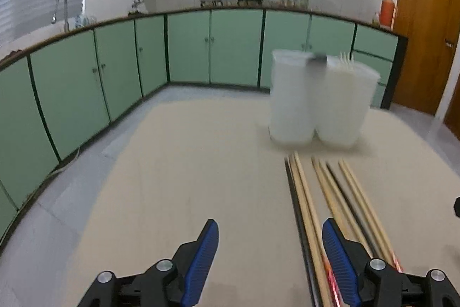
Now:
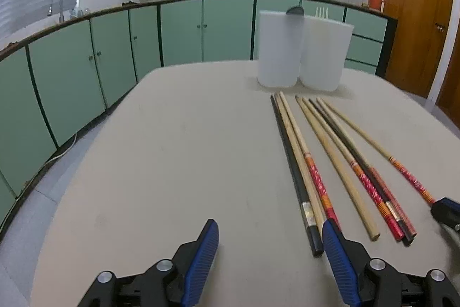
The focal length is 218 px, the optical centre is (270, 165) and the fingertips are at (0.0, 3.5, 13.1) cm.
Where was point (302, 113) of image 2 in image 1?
[319, 186]
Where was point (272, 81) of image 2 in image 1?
[286, 136]
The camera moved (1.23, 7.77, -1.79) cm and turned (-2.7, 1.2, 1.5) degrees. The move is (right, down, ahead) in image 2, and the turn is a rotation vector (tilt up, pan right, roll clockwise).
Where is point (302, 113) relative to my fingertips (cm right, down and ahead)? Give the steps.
In image 1: (319, 186)
Lens distortion: small
Without the rotation = (319, 186) rotated by (2.7, -1.2, -1.5) degrees = (314, 174)
Parallax in y = 174 − 113 = 61 px
Pixels from centre = 174 − 165 = 9 px
Depth = (focal length × move down − pixels from centre × move ahead) ÷ parallax = (218 × 7.77 − 9 × (-1.79)) ÷ 61 = (1693.86 − (-16.11)) ÷ 61 = 1709.97 ÷ 61 = 28.0 cm
Right of the camera ≈ 4.3 cm
Down from the camera ≈ -6.9 cm
From the fingertips = (right, down, depth) − fingertips = (4.3, -6.9, 28.0) − (0.0, 3.5, 13.1) = (4.3, -10.4, 14.9) cm
If I closed now, would that point be between the fingertips? no
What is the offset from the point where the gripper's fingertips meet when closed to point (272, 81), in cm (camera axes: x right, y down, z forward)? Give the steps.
In image 1: (286, 136)
Lens distortion: too large to triangulate
Depth by eye ≈ 33.1 cm
Right of the camera ≈ 0.4 cm
Down from the camera ≈ -13.5 cm
From the fingertips = (right, down, depth) − fingertips = (0.4, -13.5, 33.1) − (0.0, 3.5, 13.1) = (0.4, -17.0, 20.0) cm
If I closed now, would that point be between the fingertips? no
